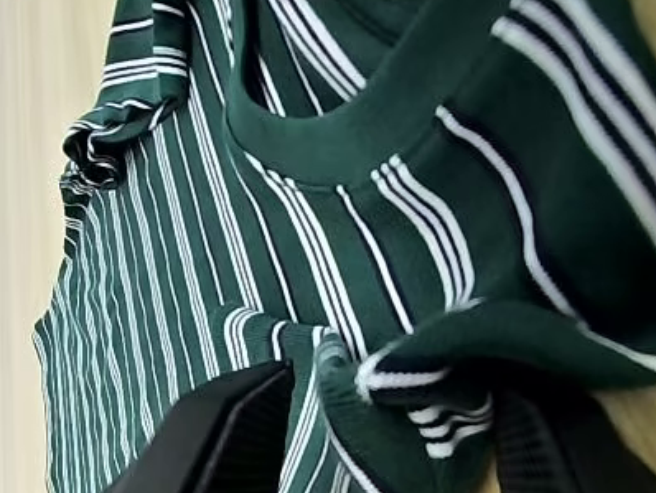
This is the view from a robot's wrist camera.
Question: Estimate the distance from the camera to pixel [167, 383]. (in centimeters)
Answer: The camera sees pixel [167, 383] at a depth of 20.2 cm.

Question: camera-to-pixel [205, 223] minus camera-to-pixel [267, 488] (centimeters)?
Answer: In this image, pixel [205, 223] is behind pixel [267, 488] by roughly 10.4 cm.

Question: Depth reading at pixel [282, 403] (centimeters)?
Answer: The camera's distance to pixel [282, 403] comes out to 8.9 cm.

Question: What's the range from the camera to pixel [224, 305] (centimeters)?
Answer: In this image, the depth of pixel [224, 305] is roughly 16.8 cm.

